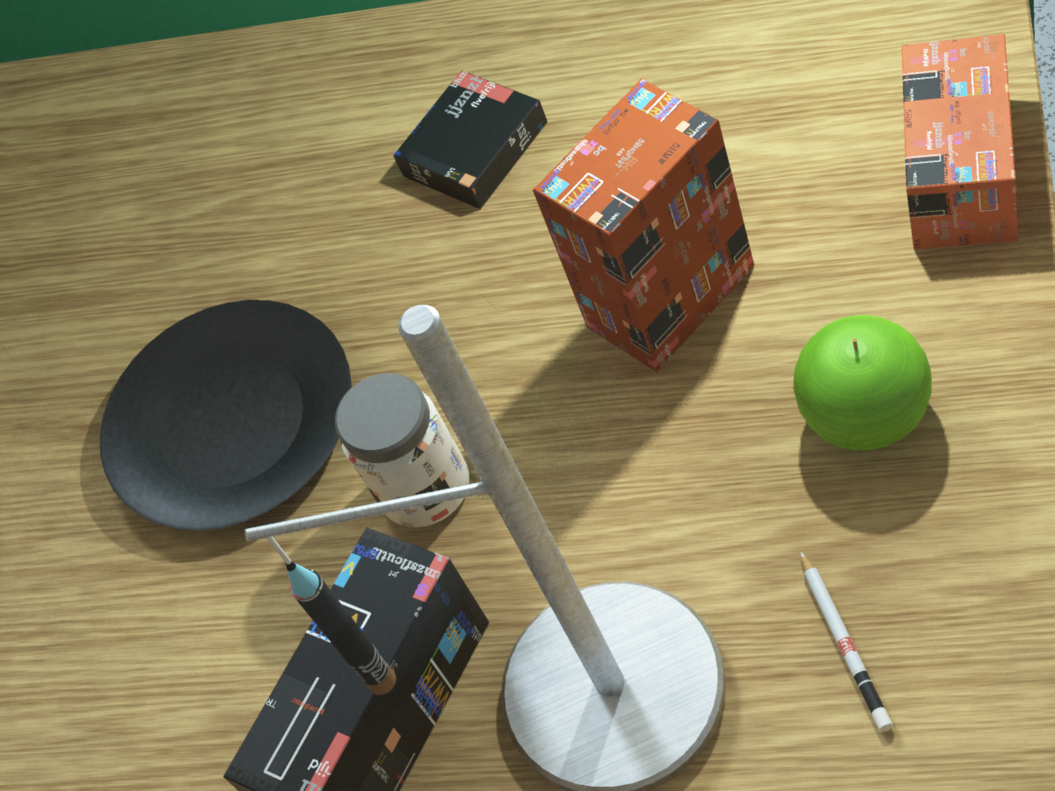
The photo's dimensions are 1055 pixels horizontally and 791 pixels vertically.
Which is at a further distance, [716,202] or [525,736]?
[716,202]

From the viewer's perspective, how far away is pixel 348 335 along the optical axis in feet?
4.28

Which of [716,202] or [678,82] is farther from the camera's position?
[678,82]

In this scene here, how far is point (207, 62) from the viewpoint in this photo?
148.5 cm

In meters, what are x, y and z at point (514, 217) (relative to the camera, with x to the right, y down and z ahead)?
(-0.009, -0.128, 1.324)

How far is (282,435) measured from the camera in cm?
126.9

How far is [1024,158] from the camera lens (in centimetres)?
124.3

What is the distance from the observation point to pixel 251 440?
4.176 feet

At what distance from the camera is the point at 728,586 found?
3.712 ft

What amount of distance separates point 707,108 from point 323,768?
569 millimetres

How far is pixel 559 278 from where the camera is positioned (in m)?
1.29

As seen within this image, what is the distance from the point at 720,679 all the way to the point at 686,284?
263 mm

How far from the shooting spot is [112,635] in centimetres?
122.3

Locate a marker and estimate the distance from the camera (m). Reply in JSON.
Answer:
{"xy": [340, 628], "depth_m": 0.934}

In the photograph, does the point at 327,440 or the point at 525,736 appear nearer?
the point at 525,736

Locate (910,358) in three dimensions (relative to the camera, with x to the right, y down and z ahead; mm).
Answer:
(230, -22, 1107)

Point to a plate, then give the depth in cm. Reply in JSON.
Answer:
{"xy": [224, 415], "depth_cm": 129.0}

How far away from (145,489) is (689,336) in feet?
1.26

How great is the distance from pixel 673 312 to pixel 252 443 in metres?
0.30
